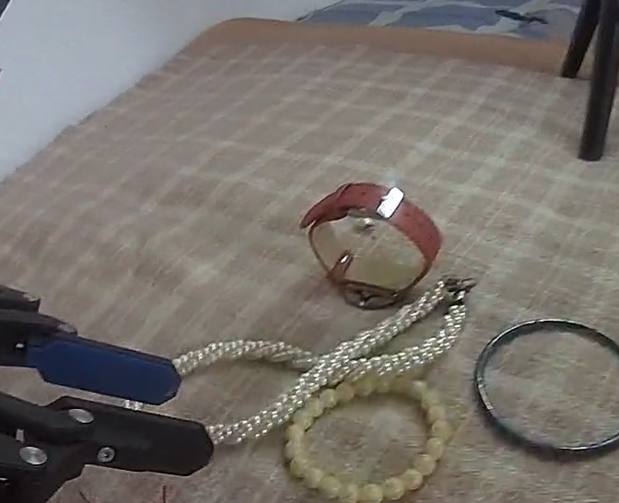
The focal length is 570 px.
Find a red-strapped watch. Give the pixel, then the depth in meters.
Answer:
(371, 235), 0.253 meters

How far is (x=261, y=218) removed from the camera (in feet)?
1.11

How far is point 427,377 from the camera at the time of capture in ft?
0.73

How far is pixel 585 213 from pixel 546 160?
0.202 ft

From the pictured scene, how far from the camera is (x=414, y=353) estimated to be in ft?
0.75

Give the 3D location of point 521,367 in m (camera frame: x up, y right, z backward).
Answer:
(-0.045, 0.087, -0.217)

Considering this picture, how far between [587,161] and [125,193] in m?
0.32

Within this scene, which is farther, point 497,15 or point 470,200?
point 497,15

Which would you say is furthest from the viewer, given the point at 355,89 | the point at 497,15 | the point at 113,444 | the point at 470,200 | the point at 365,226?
the point at 497,15

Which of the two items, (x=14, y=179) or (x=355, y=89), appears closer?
(x=355, y=89)

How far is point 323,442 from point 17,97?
1.659 feet

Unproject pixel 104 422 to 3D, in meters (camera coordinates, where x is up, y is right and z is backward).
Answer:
(-0.045, -0.060, -0.150)

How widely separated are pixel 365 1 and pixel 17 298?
2.501ft

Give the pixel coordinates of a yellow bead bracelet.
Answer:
[359,495]

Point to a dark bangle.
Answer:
(555, 325)

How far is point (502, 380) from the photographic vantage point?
0.21m

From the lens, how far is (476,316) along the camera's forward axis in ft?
0.80

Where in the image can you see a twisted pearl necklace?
(339, 355)

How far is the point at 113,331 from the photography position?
29.3 centimetres

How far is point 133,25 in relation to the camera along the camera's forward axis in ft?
2.00

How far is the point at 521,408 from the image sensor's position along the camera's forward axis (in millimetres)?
201

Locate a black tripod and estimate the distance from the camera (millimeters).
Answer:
(608, 5), 318 millimeters
